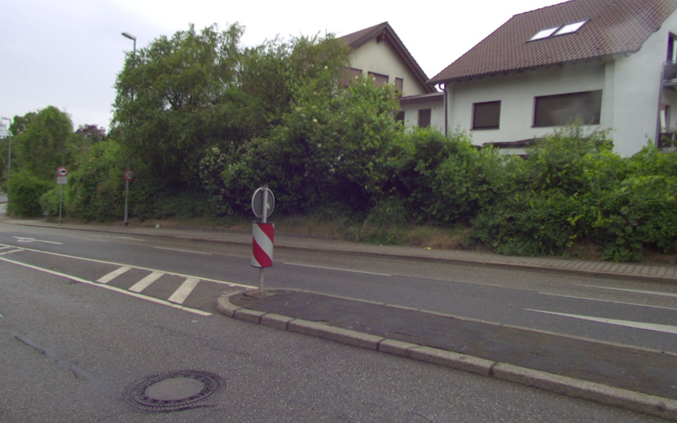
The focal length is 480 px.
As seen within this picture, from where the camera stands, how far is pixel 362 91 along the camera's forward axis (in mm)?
19098

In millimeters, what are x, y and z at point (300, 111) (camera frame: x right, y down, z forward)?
(-1340, -3432, 16876)

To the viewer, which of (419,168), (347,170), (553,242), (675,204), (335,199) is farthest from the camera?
(335,199)

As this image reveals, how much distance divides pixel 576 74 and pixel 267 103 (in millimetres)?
13210

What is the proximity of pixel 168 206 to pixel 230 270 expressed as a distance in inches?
595

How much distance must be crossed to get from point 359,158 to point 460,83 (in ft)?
38.4

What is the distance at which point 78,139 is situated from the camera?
55909mm

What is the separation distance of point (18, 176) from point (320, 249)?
48884 millimetres

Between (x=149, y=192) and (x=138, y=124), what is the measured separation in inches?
163

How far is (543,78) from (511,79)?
1.61 m

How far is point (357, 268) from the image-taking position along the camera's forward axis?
1169cm

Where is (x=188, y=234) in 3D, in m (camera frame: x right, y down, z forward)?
(-7.11, 1.05, 22.46)

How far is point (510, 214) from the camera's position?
13.8 meters

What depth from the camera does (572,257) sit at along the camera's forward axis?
498 inches

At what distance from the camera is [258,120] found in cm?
2054

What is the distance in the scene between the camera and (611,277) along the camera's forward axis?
10.6m

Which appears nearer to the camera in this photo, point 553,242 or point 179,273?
point 179,273

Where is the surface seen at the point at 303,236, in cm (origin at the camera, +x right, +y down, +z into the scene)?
(-135, 92, 1823)

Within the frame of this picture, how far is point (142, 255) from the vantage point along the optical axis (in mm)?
14255

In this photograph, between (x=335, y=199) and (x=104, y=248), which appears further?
(x=335, y=199)

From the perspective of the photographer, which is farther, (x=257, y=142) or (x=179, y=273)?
(x=257, y=142)

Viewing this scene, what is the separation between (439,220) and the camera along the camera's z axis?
52.5ft

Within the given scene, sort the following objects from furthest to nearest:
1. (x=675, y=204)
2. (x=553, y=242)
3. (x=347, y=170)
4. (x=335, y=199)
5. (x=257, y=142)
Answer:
(x=257, y=142) → (x=335, y=199) → (x=347, y=170) → (x=553, y=242) → (x=675, y=204)
